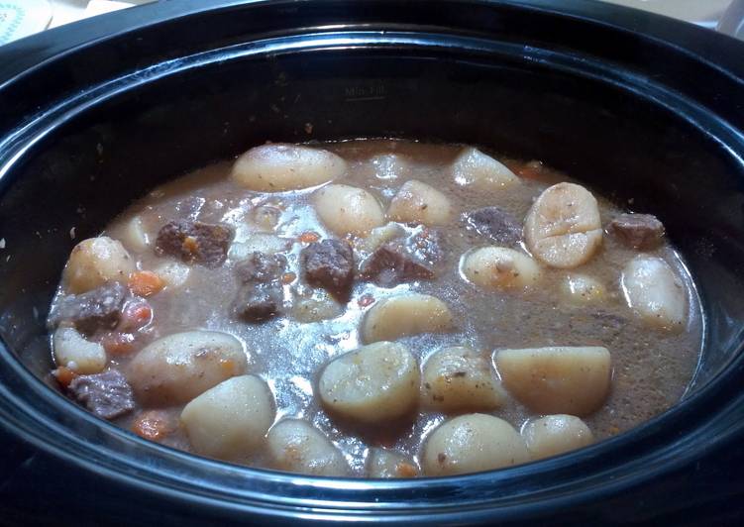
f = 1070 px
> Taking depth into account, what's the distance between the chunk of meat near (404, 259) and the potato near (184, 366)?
0.119 m
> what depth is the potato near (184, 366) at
0.457 m
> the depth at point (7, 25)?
0.663 m
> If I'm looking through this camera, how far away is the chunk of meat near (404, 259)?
0.511 m
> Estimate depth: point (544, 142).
0.588 m
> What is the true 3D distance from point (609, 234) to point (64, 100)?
0.278 m
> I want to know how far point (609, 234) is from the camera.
0.544 m
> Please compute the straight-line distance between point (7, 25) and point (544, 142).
0.340 m
